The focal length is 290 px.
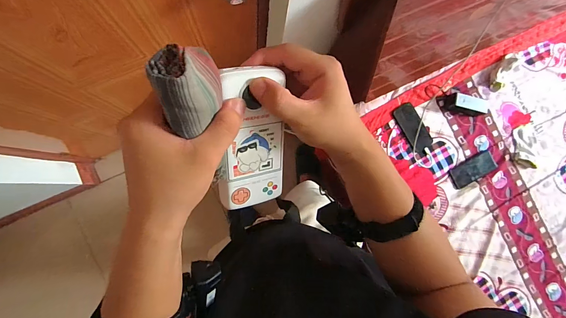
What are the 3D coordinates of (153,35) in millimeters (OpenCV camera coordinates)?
(-289, -275, 659)

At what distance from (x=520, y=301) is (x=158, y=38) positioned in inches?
54.40

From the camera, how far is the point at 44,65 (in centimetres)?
64.1

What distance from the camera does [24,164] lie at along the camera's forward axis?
1.003 metres

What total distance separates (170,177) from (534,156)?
1.262 meters

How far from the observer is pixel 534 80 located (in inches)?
40.67

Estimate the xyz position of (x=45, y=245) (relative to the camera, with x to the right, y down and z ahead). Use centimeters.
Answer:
(-115.5, 42.2, 145.3)

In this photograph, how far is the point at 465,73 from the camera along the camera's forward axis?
3.376ft

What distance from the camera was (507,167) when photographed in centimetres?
102.6

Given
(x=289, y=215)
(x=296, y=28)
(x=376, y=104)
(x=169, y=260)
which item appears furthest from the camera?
(x=376, y=104)

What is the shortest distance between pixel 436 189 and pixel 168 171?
996 millimetres

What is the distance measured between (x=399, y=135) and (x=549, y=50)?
67.4cm

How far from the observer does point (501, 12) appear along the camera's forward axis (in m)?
1.092

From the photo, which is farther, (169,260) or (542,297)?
(542,297)

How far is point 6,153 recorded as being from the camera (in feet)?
3.296

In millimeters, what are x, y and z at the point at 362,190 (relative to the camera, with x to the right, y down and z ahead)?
(87, 34, 319)

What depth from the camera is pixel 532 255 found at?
101.9 centimetres

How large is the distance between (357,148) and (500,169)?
1.017m

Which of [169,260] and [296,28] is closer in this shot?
[169,260]

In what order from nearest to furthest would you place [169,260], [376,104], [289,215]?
[169,260]
[289,215]
[376,104]

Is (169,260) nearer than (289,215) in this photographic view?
Yes

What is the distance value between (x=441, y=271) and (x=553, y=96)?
1.132m

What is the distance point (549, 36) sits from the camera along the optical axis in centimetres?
107.3
